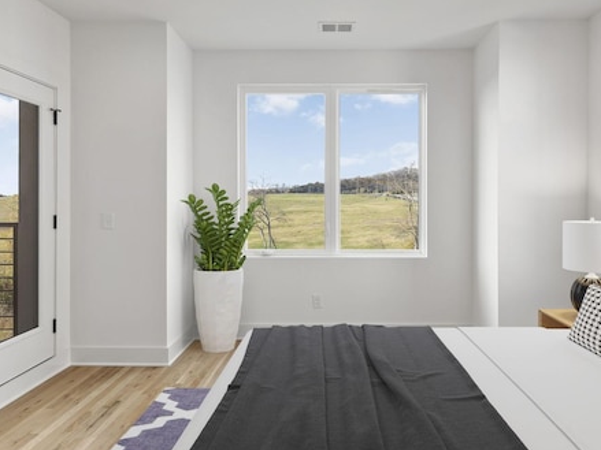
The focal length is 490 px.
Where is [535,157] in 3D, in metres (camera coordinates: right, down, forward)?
(1.83, -0.52, 3.67)

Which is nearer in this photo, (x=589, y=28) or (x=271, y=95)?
(x=589, y=28)

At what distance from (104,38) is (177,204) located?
139cm

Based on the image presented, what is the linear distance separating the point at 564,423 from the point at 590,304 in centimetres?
99

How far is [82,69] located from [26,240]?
1.38 m

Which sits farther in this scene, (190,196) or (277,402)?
(190,196)

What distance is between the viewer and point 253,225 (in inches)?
179

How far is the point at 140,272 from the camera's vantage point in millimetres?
3852

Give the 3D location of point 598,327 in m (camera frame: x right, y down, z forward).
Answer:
(1.33, 0.46, 2.11)

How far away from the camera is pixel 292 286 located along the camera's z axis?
14.8 feet

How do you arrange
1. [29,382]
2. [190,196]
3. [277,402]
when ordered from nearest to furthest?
[277,402]
[29,382]
[190,196]

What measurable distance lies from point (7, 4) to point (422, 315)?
394 centimetres

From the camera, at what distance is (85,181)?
12.6 feet

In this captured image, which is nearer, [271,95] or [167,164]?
[167,164]

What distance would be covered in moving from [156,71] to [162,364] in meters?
2.26

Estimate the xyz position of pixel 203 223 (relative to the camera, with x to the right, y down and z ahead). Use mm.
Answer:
(-796, -14, 4065)

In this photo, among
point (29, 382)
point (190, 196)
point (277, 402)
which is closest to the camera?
point (277, 402)

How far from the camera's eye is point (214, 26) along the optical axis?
383cm

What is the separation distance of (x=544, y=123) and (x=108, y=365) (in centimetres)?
385

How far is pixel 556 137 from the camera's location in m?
3.65

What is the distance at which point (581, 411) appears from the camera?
157cm

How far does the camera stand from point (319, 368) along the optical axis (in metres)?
1.98

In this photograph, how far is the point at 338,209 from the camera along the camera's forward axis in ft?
15.0
